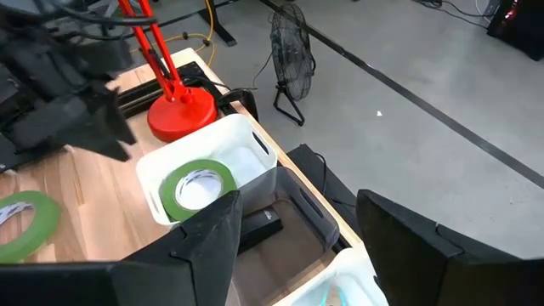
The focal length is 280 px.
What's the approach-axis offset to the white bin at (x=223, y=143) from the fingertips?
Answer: 39.7 centimetres from the fingertips.
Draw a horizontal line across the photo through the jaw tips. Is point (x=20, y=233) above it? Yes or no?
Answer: No.
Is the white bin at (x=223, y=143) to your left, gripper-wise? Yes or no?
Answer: Yes.
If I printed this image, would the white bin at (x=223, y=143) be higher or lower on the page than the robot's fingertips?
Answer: In the image, the white bin at (x=223, y=143) appears higher than the robot's fingertips.
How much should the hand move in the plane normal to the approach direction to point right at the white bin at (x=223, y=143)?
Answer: You'd move 11.1 centimetres to the left and 10.9 centimetres down.
